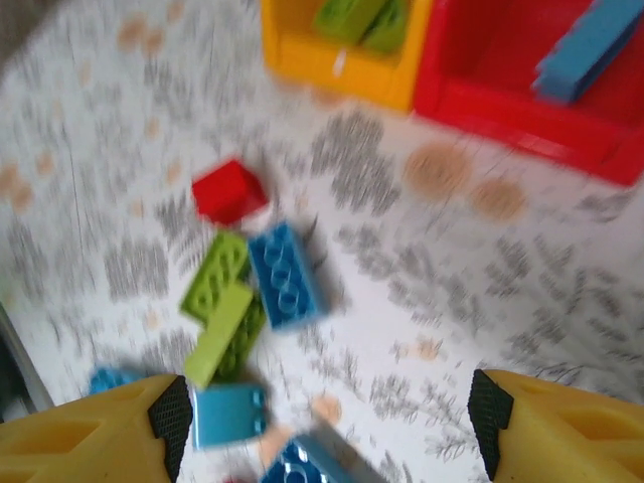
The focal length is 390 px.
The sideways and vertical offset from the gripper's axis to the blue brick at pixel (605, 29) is 15.0 centimeters right and 8.6 centimeters up.
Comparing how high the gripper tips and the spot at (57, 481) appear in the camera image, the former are higher.
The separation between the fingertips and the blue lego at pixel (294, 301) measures 14.7 centimeters.
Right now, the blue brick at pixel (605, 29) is 23.9 centimeters from the gripper tips.
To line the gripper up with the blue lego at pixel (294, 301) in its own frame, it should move 1.9 centimeters left and 6.3 centimeters down.
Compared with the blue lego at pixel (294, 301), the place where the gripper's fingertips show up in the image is lower.
